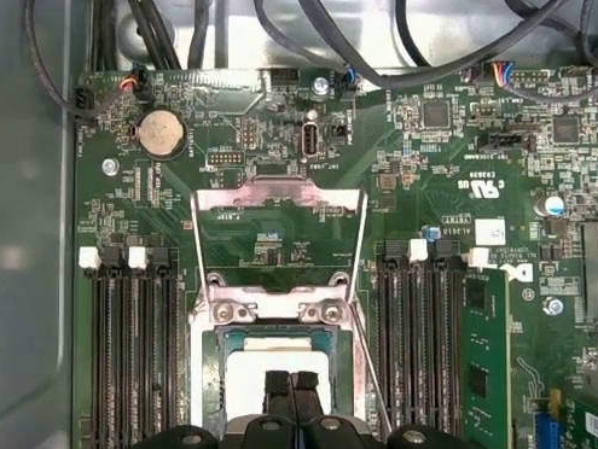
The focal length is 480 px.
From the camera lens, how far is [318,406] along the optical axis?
0.132 meters

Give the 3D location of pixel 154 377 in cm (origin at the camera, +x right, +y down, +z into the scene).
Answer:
(-6.3, 6.6, 20.6)

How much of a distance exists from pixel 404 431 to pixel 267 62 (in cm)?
17.5

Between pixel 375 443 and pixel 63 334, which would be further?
pixel 63 334

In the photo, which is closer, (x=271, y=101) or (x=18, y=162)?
(x=18, y=162)

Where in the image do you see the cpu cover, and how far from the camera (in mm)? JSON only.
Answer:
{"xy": [279, 192], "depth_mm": 211}

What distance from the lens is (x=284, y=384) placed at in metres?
0.147

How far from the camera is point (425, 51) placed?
0.232 meters

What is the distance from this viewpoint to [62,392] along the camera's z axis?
0.200 meters

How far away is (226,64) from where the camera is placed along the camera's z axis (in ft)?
0.745

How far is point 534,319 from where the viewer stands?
0.714ft

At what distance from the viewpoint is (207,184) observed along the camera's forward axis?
21.1cm

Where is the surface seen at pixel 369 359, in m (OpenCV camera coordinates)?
(0.030, 0.058, 0.211)

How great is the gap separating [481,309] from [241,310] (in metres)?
0.097

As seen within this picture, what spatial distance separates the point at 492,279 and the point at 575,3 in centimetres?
13.5

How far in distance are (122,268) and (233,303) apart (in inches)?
1.94

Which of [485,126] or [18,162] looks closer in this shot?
[18,162]

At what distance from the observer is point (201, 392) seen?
0.207 metres
